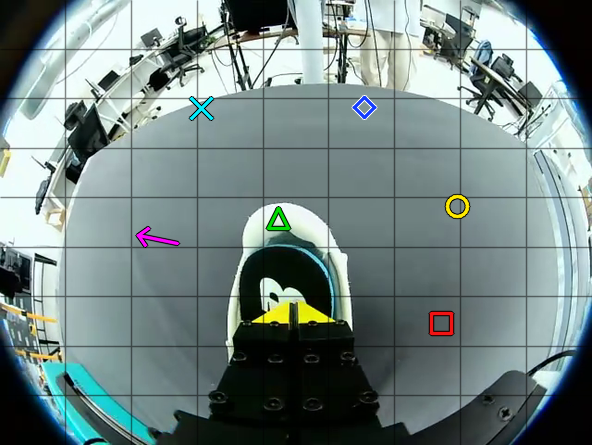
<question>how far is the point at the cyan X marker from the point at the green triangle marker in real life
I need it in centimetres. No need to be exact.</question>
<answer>39cm</answer>
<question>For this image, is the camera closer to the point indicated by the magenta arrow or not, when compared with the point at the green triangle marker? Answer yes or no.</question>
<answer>no</answer>
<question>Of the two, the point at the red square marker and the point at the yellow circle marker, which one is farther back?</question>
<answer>the point at the yellow circle marker</answer>
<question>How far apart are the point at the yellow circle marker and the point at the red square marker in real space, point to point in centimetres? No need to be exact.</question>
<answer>16cm</answer>
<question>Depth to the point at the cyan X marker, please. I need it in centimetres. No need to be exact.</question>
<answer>33cm</answer>
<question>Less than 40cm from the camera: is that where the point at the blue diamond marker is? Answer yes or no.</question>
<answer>yes</answer>
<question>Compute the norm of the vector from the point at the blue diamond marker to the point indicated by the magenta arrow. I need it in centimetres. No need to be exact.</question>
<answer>43cm</answer>
